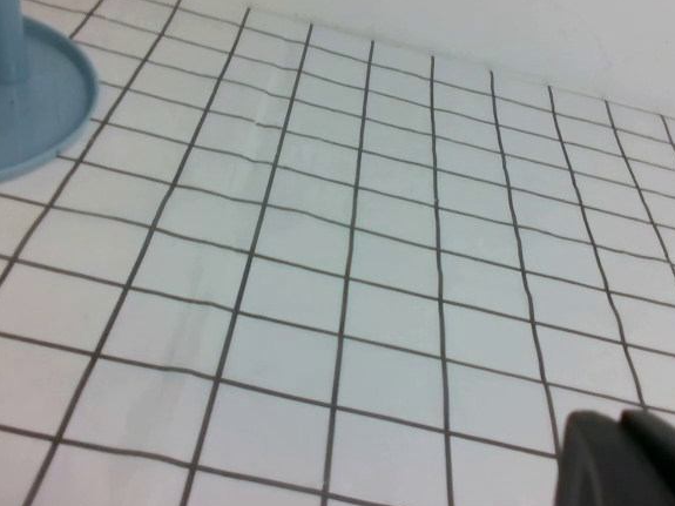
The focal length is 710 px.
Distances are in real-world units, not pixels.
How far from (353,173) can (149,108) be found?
0.401ft

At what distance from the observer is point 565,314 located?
0.37m

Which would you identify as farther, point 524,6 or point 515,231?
point 524,6

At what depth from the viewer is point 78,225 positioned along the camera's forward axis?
13.01 inches

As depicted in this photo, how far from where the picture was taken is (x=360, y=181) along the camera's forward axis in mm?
410

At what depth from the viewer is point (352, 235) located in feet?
1.23

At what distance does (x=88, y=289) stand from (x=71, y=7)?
0.25m

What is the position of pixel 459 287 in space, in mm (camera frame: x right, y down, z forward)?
(63, 18, 367)

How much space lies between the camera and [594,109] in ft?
1.81

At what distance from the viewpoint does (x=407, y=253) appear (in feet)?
1.23

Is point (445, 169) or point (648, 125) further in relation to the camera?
point (648, 125)

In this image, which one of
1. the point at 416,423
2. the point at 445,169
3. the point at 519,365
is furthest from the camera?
the point at 445,169

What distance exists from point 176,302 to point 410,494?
0.13 meters

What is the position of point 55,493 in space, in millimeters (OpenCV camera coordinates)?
(-95, 81, 240)

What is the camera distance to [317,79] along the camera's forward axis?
480mm

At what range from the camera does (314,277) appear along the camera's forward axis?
345 millimetres

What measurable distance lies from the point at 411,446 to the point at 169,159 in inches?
7.83

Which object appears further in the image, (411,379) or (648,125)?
(648,125)

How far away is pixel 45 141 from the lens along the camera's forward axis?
14.25 inches

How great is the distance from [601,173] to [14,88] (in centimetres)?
36.6

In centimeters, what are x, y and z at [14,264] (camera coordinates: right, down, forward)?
(-13.8, 0.5, 30.6)

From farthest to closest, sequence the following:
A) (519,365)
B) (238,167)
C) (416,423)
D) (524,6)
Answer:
1. (524,6)
2. (238,167)
3. (519,365)
4. (416,423)

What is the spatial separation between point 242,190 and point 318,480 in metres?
0.17
